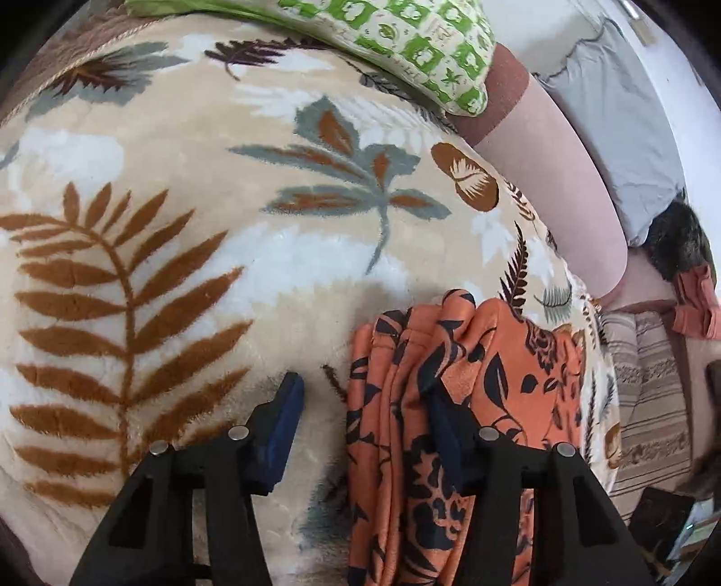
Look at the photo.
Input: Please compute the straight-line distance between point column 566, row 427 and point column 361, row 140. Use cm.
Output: about 28.6 cm
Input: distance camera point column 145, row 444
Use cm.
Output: about 6.7 cm
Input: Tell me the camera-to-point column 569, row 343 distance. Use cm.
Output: about 20.5 cm
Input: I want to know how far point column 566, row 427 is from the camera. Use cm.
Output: about 16.2 cm
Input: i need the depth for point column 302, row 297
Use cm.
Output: about 12.5 cm
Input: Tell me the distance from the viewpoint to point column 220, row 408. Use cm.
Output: about 8.9 cm
